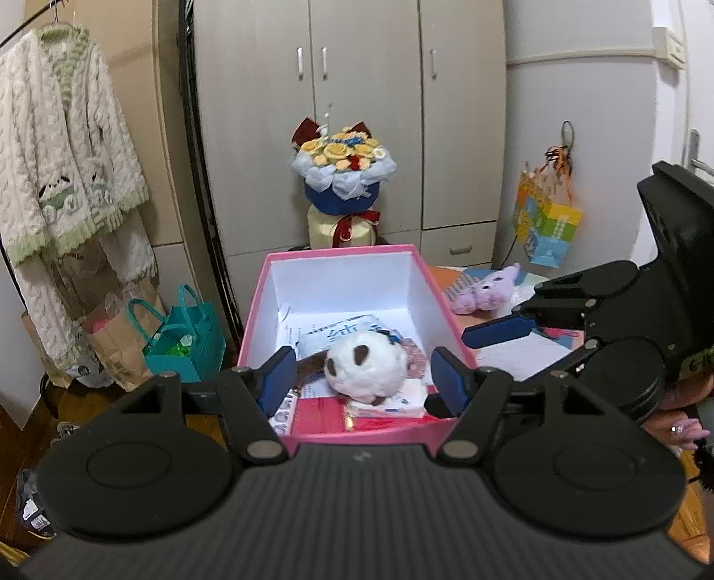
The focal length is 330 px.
- Distance (the white panda plush at <366, 368>, point <418, 49>): 1030 mm
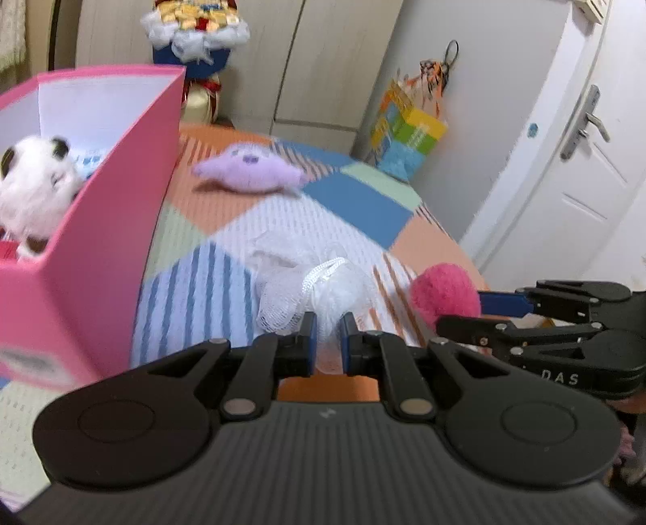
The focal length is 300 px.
- Distance (the open pink cardboard box at <101, 242>, point <537, 230>): 968 mm
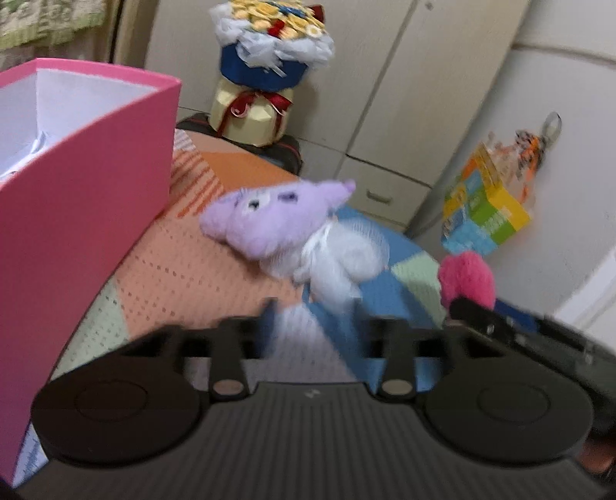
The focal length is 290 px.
- Distance (the purple plush toy at <277, 223>, the pink box at <89, 215>): 115 mm
